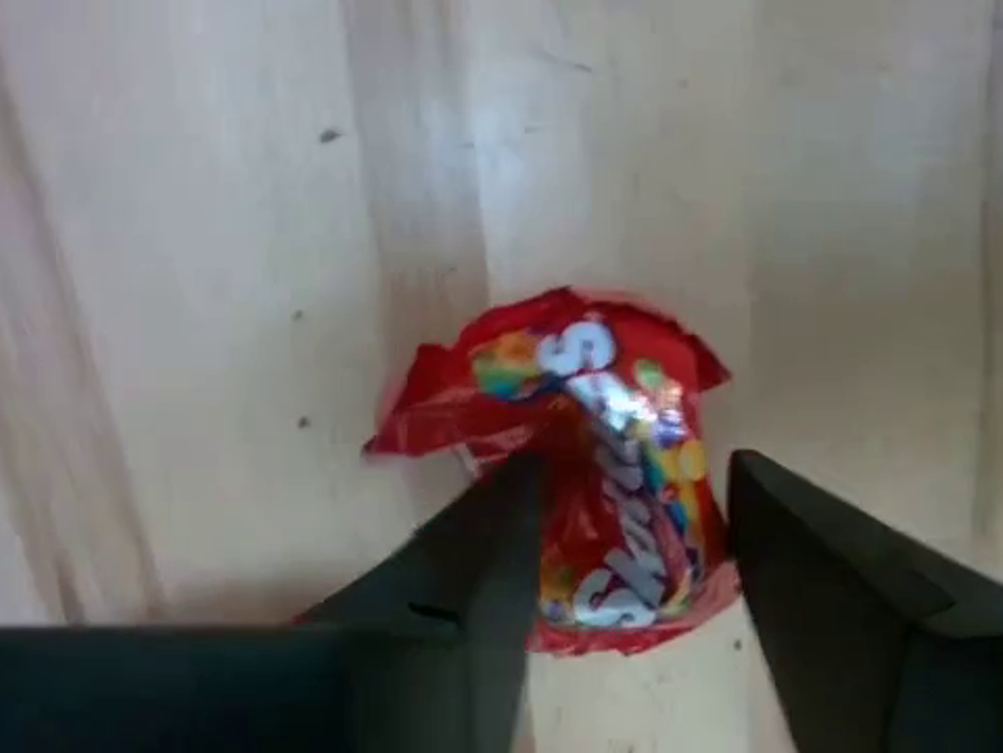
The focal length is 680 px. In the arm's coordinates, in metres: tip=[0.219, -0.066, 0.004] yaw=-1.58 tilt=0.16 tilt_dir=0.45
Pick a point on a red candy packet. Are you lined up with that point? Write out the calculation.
Red candy packet: at (588, 471)
Going straight down, the gripper lands at: (653, 486)
Gap right in the image ~ -0.009 m
Gap up in the image ~ 0.006 m
Image right, in the arm's axes = (cos(yaw), sin(yaw)) = (cos(-1.58), sin(-1.58)) = (-0.009, -1.000)
Image up, in the arm's axes = (-sin(yaw), cos(yaw)) = (1.000, -0.009)
Move = gap right * image right + gap up * image up = -0.009 * (-0.009, -1.000) + 0.006 * (1.000, -0.009) = (0.006, 0.009) m
New position = tip + move = (0.219, -0.066) + (0.006, 0.009) = (0.225, -0.057) m
Length of the move = sqrt(0.006**2 + 0.009**2) = 0.011 m
Lined up (within 0.02 m)? 0.011 < 0.02, so yes
